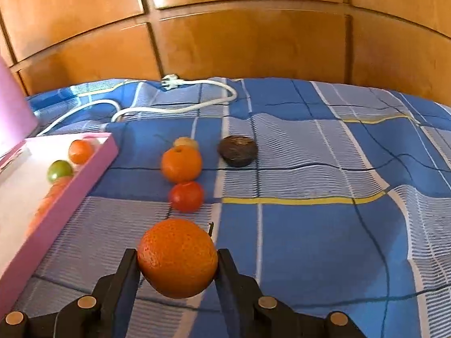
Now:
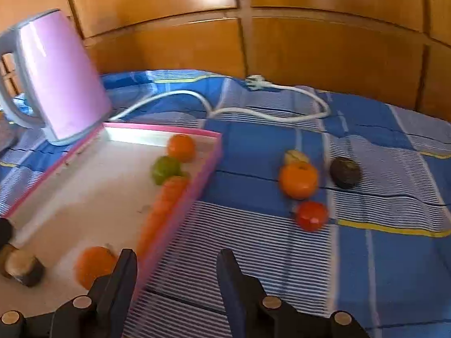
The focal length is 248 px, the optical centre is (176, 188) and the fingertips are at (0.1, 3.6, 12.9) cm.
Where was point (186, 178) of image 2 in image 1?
[72, 176]
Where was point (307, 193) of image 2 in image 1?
[184, 175]
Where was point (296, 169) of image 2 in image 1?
[173, 153]
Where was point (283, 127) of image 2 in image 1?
[181, 118]
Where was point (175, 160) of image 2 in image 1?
[69, 162]
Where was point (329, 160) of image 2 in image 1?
[224, 142]
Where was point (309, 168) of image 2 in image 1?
[186, 150]
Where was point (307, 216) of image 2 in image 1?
[178, 197]
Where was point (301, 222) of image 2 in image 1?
[175, 204]
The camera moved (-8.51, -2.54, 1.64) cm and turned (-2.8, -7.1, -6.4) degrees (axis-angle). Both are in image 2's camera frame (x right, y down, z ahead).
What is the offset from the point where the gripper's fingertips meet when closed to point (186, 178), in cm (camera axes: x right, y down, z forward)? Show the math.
In image 1: (72, 176)
Lens distortion: too large to triangulate
Depth ≈ 23.8 cm
Right of the camera = (x - centre x) × depth / focal length = (186 - 176) × 23.8 / 248 = 1.0 cm
Down from the camera = (y - centre y) × depth / focal length = (178 - 188) × 23.8 / 248 = -1.0 cm
Offset = (right, down, depth) - fingertips = (1.0, -1.0, 23.8) - (0.1, 3.6, 12.9) = (0.9, -4.6, 10.9) cm
Between the fingers? no
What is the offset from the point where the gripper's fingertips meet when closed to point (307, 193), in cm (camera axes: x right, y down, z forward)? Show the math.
In image 1: (184, 175)
Lens distortion: too large to triangulate
Depth ≈ 21.5 cm
Right of the camera ≈ 12.7 cm
Down from the camera ≈ 0.4 cm
Offset = (right, down, depth) - fingertips = (12.7, 0.4, 21.5) - (0.1, 3.6, 12.9) = (12.6, -3.2, 8.6) cm
Between the fingers? no
